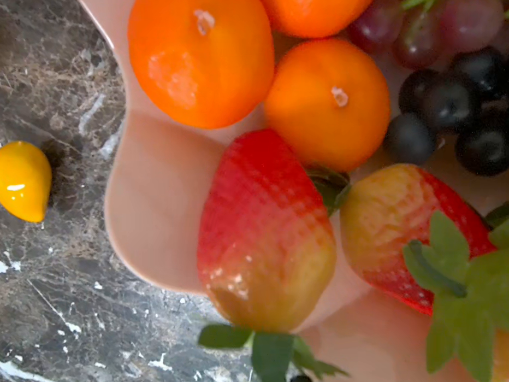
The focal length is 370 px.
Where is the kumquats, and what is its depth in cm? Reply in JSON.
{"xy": [21, 180], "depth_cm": 17.8}
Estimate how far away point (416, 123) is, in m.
0.123
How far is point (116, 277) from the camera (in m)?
0.202
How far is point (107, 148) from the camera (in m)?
0.187
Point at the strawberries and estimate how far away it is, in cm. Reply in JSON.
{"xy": [266, 228], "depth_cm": 9.0}
